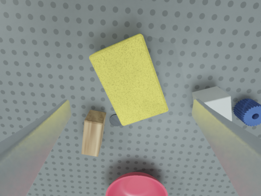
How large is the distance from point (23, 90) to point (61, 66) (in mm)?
64

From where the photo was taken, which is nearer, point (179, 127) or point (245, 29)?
point (245, 29)

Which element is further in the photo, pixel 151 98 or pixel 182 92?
pixel 182 92

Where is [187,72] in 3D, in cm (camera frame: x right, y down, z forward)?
(6.9, -3.1, 19.6)

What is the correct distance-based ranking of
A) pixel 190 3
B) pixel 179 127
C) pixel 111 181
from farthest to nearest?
pixel 111 181 > pixel 179 127 > pixel 190 3

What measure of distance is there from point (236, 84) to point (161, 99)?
102 mm

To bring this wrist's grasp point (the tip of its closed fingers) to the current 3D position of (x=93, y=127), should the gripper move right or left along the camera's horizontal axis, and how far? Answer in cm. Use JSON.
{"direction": "left", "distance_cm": 4.5}

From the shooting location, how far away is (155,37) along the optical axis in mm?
181

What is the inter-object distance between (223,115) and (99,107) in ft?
0.49

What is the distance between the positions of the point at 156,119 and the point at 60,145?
5.88 inches

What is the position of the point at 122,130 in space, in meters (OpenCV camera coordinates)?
(-0.012, 0.046, 0.232)

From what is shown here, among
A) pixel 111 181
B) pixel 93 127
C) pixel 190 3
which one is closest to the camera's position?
pixel 190 3

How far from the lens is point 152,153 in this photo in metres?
0.25

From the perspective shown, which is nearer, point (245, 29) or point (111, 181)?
point (245, 29)

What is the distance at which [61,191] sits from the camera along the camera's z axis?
11.27 inches

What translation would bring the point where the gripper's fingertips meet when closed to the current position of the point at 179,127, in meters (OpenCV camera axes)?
(0.068, 0.035, 0.099)

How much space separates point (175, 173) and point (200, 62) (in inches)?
7.04

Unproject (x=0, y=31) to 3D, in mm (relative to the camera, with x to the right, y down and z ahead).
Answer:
(-147, -74, 183)

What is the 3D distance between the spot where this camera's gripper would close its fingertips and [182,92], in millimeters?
102

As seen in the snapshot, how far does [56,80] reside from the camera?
0.20 metres

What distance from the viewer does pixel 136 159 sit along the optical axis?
0.25 metres

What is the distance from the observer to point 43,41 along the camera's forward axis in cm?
18.6

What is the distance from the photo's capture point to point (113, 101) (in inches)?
7.06

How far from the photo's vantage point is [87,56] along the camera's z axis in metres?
0.19

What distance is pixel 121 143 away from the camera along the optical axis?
24.1 cm

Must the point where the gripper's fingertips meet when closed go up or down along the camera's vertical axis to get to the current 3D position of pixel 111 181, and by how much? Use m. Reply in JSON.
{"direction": "down", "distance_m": 0.134}

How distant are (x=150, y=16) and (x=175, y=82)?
0.08m
